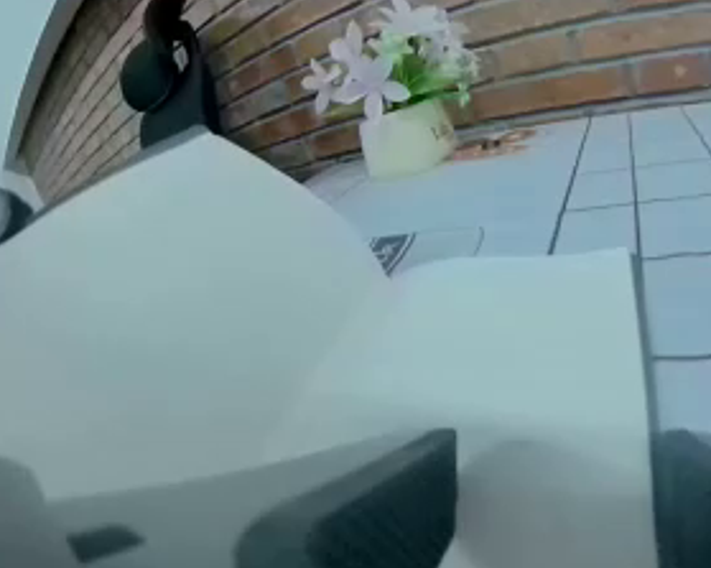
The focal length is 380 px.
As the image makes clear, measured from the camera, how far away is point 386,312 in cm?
22.0

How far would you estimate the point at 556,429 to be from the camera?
11.3 centimetres

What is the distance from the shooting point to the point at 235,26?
74.5 cm

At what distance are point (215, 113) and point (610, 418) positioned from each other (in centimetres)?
101.1

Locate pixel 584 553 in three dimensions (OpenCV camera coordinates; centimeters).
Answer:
(5.9, 8.6, 9.2)

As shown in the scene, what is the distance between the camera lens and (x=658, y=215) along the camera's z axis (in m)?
0.172

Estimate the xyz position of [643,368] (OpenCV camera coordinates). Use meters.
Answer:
(0.096, 0.033, 0.107)

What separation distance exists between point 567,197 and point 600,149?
4.41 inches

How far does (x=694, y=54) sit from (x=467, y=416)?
0.531 metres

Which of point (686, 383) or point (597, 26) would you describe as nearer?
point (686, 383)

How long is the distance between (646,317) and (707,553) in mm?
97

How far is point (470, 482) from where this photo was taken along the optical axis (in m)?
0.123

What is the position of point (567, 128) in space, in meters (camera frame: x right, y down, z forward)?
(0.242, -0.193, 0.394)

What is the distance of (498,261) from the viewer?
0.209 m

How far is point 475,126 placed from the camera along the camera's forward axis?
56.2 cm

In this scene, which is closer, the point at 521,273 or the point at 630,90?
the point at 521,273

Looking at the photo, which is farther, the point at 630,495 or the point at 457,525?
the point at 457,525

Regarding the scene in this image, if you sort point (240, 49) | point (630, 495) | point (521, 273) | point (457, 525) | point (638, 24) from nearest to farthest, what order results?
point (630, 495), point (457, 525), point (521, 273), point (638, 24), point (240, 49)

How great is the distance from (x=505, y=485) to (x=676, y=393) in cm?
6.7

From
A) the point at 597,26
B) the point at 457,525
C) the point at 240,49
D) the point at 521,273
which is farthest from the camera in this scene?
the point at 240,49

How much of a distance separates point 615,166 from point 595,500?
0.263m

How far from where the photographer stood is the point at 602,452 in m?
0.100

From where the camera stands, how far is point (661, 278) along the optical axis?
0.136m
